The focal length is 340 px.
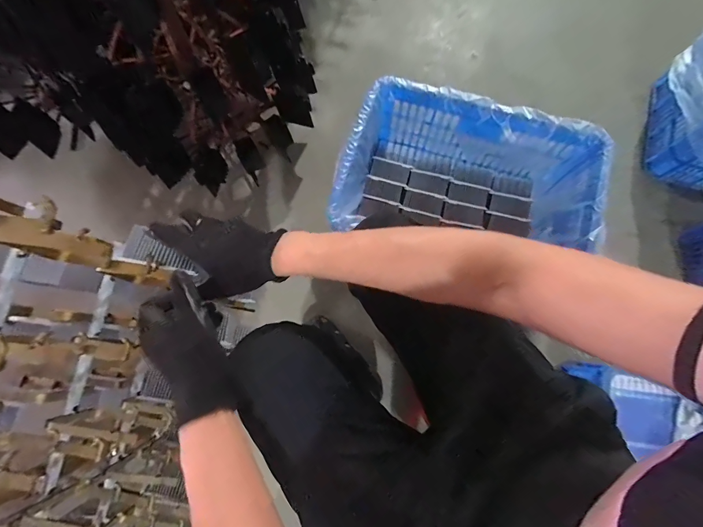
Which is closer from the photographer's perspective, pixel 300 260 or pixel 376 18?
pixel 300 260

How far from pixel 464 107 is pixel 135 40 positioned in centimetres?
65.7

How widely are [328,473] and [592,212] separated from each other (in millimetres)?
630

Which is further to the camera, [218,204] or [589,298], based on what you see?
[218,204]

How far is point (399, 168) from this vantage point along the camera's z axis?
0.872m

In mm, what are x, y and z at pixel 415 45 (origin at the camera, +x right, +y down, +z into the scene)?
(195, -666, 1028)

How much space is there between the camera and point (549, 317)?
0.294 m

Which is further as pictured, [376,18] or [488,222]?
[376,18]

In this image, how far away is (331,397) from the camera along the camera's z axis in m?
0.396

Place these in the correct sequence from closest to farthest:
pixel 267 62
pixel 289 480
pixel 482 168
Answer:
pixel 289 480 → pixel 267 62 → pixel 482 168

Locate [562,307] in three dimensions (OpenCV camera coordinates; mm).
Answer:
(174, 36, 284)

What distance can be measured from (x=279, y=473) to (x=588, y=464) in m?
0.318

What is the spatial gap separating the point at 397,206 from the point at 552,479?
2.034ft

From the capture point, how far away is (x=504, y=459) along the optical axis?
1.243 feet

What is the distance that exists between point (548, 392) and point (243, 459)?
335 mm

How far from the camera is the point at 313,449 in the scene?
1.237ft

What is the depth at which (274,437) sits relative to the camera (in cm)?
37.7

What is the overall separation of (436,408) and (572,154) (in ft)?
2.072

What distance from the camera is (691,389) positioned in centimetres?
22.8

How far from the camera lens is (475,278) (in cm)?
32.7

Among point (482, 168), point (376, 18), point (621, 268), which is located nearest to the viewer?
point (621, 268)

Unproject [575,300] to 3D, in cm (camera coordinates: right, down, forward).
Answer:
(18.0, 2.9, 27.6)

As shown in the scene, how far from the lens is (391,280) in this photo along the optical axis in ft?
1.218
